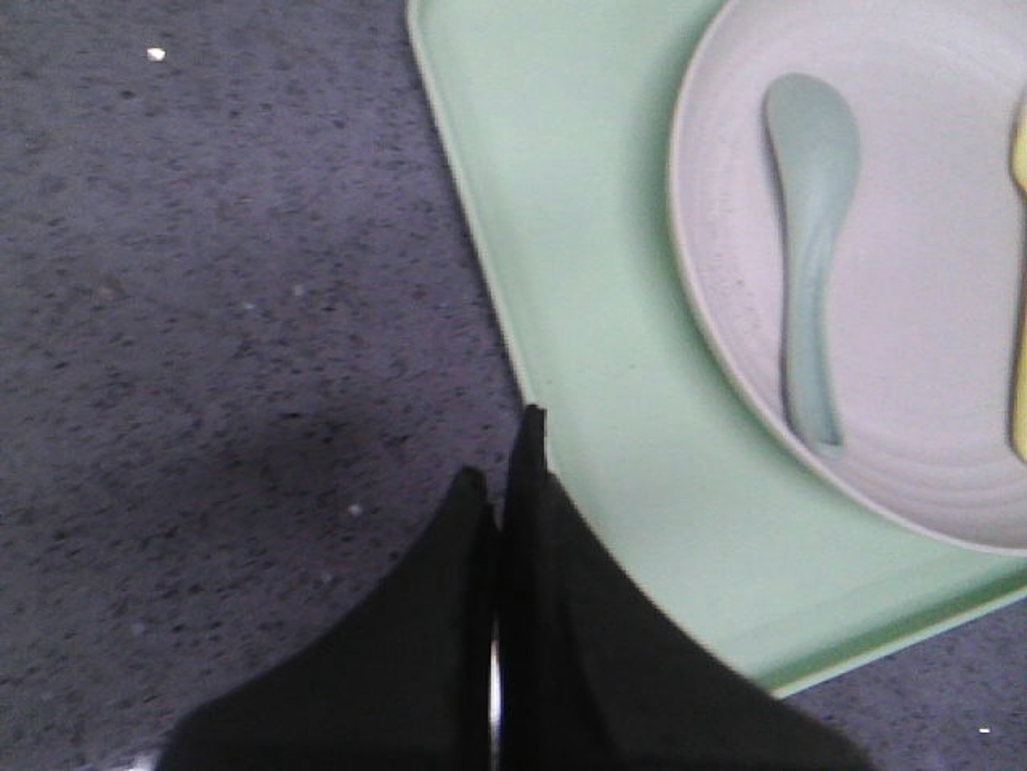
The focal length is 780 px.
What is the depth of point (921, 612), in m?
0.266
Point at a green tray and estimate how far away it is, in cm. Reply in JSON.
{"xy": [793, 582], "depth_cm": 25.8}
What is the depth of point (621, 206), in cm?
27.5
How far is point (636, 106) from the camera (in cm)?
28.5
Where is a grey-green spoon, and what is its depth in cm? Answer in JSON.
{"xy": [814, 135], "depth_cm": 27.9}
